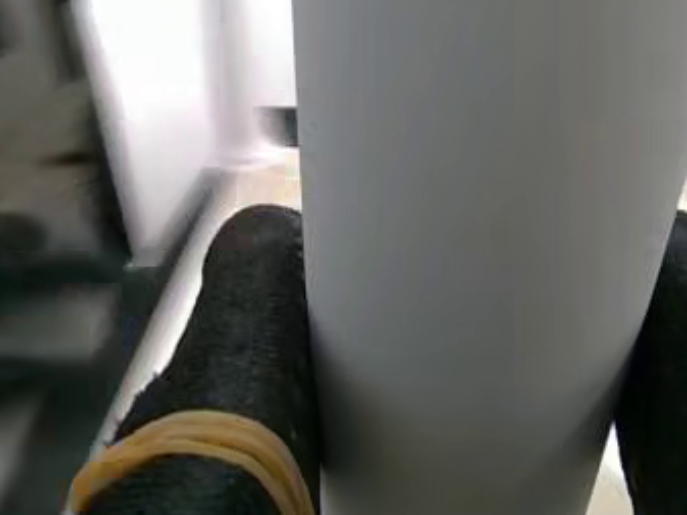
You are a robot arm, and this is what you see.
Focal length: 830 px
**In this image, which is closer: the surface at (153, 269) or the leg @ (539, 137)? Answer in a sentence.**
That's the leg @ (539, 137).

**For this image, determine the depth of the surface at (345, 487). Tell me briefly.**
8.3 cm.

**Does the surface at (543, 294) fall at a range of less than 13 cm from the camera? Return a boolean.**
True

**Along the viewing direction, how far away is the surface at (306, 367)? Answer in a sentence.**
The surface at (306, 367) sits about 7.4 cm away.

